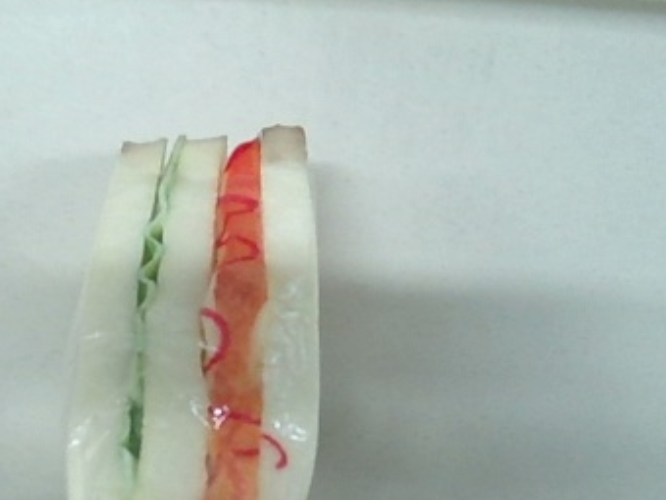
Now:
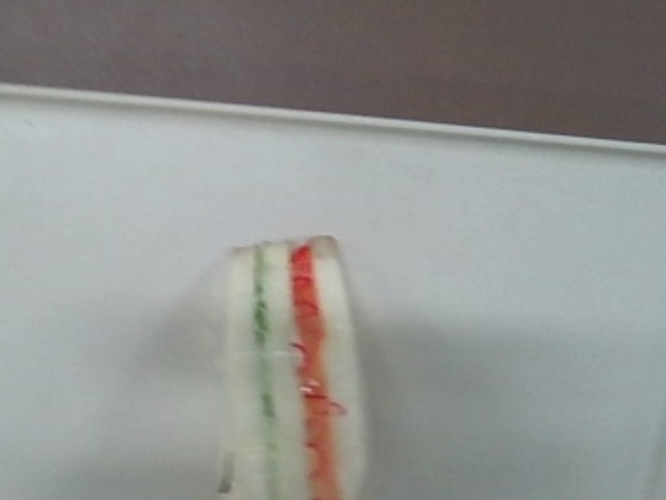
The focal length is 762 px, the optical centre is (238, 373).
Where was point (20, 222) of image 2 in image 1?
out of view
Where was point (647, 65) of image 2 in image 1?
out of view
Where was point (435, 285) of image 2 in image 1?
[498, 232]
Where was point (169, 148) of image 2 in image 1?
[86, 29]
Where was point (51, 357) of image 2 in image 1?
out of view
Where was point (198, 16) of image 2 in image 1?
out of view
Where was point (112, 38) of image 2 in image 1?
out of view
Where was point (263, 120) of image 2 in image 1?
out of view
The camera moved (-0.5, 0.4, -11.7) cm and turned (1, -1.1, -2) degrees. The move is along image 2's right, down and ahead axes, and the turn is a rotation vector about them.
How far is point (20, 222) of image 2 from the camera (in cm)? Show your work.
In image 1: out of view, so can't triangulate
Depth: about 34.1 cm
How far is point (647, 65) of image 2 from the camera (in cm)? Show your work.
In image 1: out of view, so can't triangulate
Depth: about 32.4 cm
